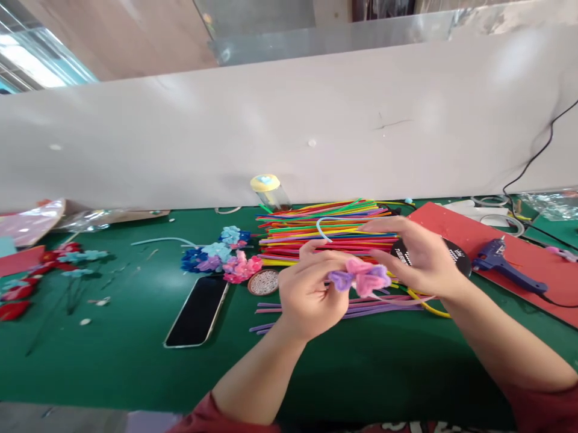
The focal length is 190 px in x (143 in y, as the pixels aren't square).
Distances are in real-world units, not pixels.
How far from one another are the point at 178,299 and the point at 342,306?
0.434 meters

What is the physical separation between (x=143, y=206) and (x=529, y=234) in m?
1.168

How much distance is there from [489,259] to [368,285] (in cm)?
36.1

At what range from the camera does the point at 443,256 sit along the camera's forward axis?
5.39 inches

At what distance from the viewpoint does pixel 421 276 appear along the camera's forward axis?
141 millimetres

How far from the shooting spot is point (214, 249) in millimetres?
471

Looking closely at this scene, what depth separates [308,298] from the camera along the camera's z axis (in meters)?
0.146

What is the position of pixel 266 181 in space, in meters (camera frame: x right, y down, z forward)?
(-0.046, -0.111, 0.476)

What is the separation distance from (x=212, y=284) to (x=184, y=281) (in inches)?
3.76

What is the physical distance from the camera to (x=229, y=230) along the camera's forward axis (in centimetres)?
50.9

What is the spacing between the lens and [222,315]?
0.411m

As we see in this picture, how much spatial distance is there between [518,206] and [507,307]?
35.2cm

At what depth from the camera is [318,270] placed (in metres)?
0.144

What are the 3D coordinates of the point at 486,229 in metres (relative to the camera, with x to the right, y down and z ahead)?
(0.453, 0.040, 0.337)

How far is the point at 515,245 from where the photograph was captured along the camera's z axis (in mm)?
292

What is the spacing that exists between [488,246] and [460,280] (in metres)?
0.286

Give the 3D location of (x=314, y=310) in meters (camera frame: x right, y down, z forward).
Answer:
(0.021, 0.098, 0.147)

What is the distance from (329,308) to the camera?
14.7cm
